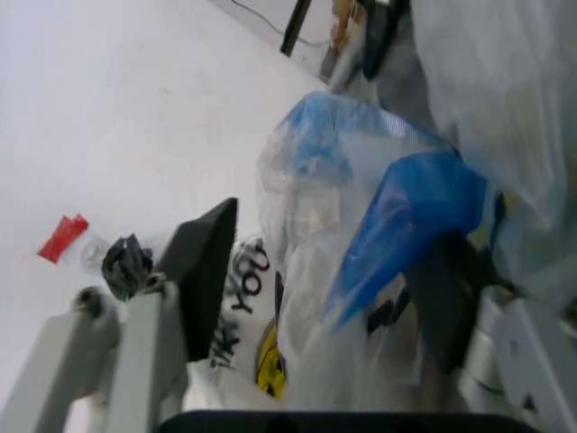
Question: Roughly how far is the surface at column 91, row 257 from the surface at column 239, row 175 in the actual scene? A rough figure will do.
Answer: Approx. 25 cm.

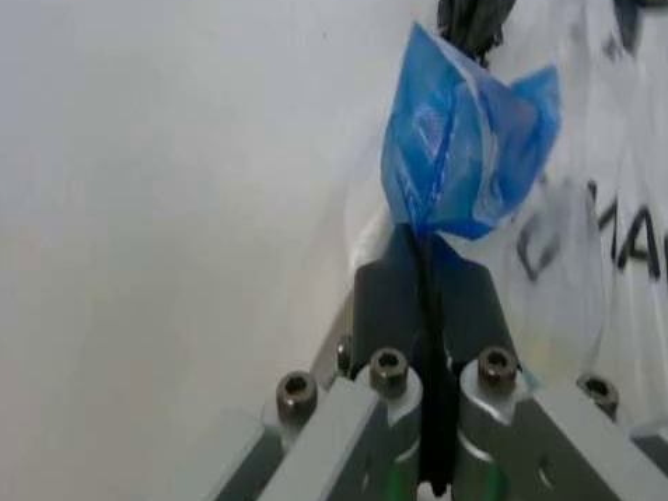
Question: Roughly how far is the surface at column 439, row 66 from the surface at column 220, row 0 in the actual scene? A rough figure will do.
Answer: Approx. 32 cm.

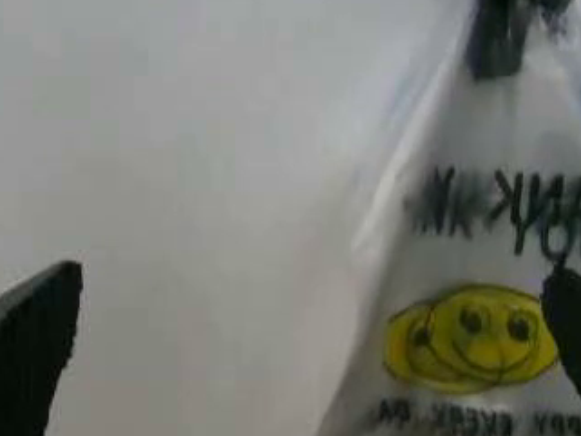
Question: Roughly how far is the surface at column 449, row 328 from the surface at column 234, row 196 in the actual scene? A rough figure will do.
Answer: Approx. 19 cm.

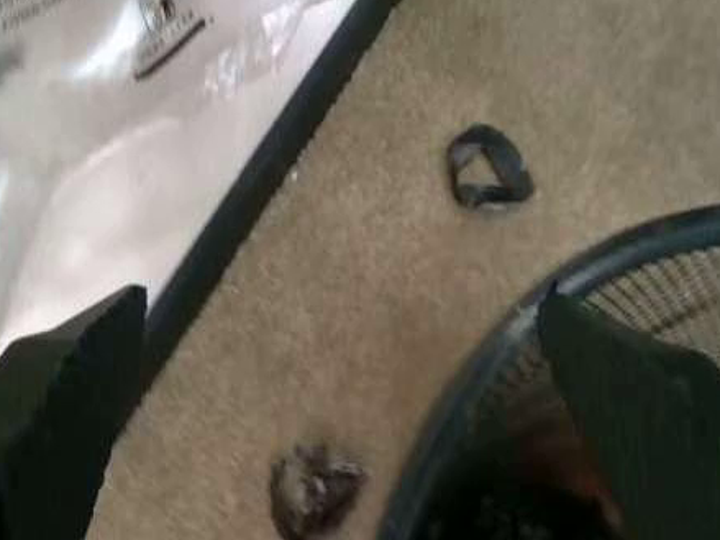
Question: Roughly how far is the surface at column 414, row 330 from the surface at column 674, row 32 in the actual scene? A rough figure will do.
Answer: Approx. 30 cm.

